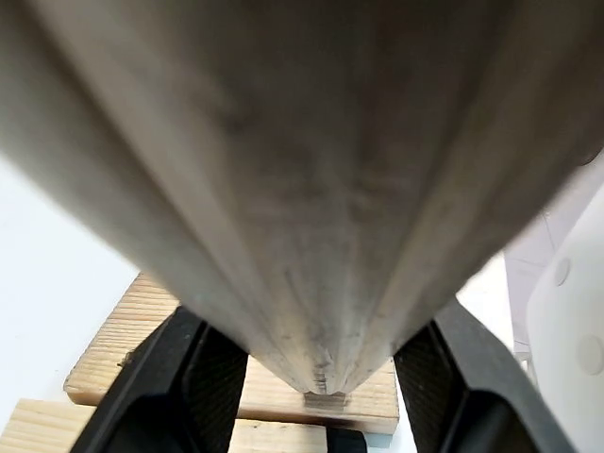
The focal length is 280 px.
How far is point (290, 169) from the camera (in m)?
0.038
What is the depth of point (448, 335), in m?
0.060
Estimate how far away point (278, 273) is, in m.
0.052
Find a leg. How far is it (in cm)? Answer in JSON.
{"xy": [302, 171], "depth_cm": 3.8}
